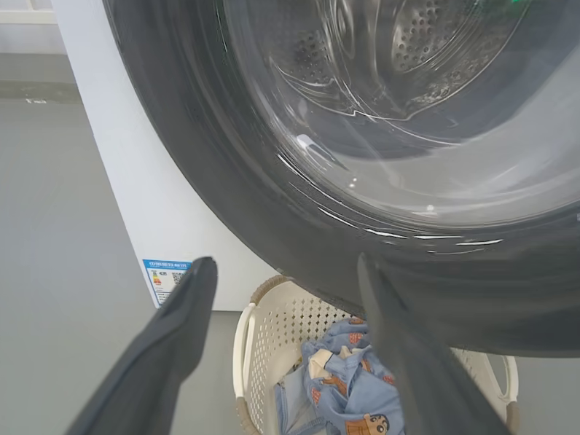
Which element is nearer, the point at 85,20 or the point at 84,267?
the point at 85,20

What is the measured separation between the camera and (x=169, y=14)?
0.26m

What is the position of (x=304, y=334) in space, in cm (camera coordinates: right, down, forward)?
(2.0, 17.0, 53.1)

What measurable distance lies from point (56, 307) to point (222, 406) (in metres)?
0.31

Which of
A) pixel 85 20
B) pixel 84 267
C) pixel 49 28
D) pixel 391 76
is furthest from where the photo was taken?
pixel 49 28

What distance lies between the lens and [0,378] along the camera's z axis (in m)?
0.49

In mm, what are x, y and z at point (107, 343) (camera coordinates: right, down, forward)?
(-263, 182, 531)

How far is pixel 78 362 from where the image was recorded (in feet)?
1.67

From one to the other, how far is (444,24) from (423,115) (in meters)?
0.09

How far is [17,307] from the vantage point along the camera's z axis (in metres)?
0.56

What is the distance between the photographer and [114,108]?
341 mm

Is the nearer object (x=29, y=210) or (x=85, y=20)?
(x=85, y=20)

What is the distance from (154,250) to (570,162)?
485 millimetres

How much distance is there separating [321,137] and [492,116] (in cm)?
17.1

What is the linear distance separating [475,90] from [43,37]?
1168 millimetres

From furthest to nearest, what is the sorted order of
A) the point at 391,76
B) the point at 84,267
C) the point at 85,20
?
the point at 84,267 → the point at 391,76 → the point at 85,20

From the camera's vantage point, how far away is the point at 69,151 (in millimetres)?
866

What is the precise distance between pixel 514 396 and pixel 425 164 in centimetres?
24.9

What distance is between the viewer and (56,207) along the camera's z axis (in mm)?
734

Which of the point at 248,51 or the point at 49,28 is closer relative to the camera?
the point at 248,51

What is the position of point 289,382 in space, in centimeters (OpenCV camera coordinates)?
(-0.1, 21.2, 47.2)

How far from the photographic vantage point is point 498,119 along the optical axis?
1.168 feet

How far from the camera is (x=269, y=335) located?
0.49 m
